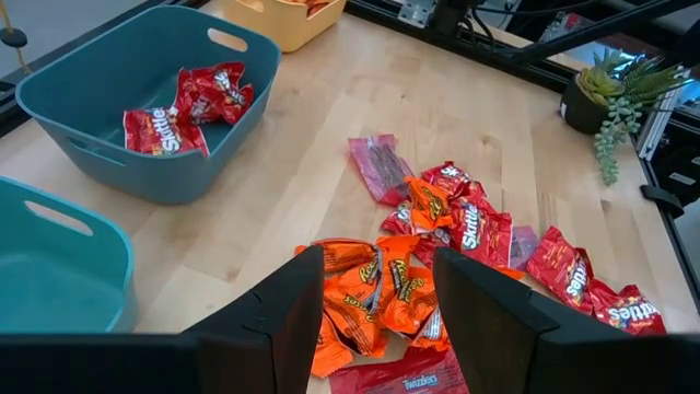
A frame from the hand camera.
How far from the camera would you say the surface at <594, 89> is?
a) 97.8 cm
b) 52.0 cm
b)

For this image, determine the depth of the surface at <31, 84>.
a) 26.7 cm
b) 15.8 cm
a)

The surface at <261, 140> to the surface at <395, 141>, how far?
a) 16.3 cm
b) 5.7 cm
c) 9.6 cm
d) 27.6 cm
a)

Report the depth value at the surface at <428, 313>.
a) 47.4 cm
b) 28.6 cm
b)

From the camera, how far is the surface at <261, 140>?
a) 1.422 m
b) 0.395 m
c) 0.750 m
b)

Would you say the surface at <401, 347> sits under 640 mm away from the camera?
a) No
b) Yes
b)

